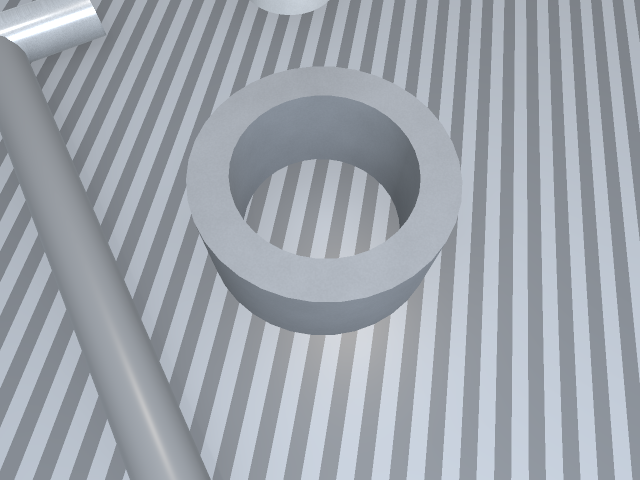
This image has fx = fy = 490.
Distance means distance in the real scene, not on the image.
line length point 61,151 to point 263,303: 12.5 cm
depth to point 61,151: 22.7 cm
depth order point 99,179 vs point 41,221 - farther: point 99,179
